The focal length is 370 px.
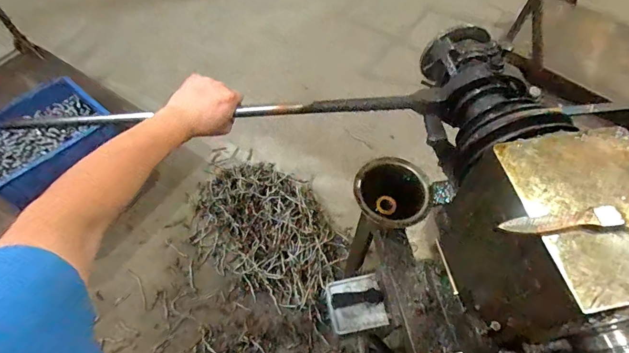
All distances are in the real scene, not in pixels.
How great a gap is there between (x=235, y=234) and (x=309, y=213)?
30.3 centimetres

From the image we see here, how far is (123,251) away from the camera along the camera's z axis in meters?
1.328

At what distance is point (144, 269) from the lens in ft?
4.399

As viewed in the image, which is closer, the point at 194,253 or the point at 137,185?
the point at 137,185

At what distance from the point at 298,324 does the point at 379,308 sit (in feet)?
2.239

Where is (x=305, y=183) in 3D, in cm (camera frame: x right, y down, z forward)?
(-3.7, 2.9, 152.6)

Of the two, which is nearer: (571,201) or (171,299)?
(571,201)

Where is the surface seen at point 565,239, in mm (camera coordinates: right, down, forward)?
(226, 57, 333)

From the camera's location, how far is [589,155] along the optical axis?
0.386 metres

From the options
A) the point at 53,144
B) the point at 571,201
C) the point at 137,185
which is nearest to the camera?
the point at 571,201

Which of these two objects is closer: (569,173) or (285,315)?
(569,173)

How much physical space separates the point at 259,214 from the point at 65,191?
1.017 meters

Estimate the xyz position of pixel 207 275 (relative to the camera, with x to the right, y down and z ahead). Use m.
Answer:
(-0.394, 0.362, 1.357)

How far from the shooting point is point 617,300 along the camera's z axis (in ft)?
0.999

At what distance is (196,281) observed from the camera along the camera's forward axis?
1344mm

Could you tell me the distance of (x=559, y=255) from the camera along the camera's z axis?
0.326 m

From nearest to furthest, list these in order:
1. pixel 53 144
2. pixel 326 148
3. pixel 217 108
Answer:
1. pixel 217 108
2. pixel 53 144
3. pixel 326 148

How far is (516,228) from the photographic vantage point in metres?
0.334

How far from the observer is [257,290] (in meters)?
1.314

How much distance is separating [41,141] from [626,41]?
8.349 ft

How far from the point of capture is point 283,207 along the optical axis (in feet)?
4.423

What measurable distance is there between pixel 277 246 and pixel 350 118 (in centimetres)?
71.5

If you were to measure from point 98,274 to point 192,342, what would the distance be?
0.407m
